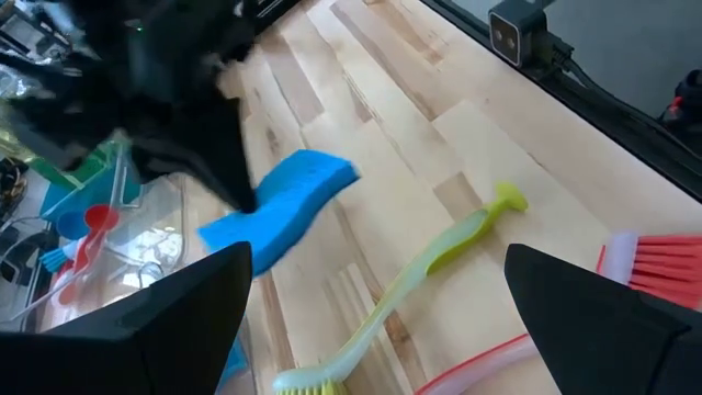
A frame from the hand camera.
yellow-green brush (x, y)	[418, 273]
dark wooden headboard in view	NO
